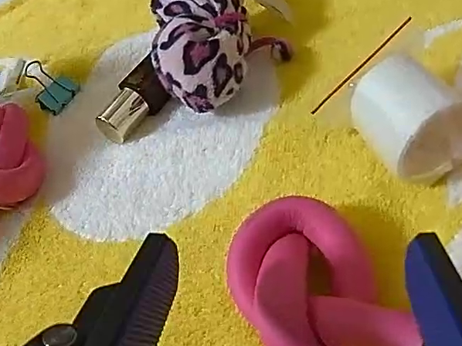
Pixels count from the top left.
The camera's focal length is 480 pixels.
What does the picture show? A gripper is over a yellow and white fabric surface holding pink knotted pieces, a leopard-print plush item, a binder clip, a gold-ended bottle or tube and a white roll.
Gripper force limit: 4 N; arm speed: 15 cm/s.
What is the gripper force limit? The gripper force limit is 4 N.
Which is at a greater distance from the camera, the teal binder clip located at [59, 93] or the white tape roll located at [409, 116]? the teal binder clip
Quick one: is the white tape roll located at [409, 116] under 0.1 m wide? yes
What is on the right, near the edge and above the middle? It is a white cylindrical roll, possibly of tape or thread.
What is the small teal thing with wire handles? A binder clip
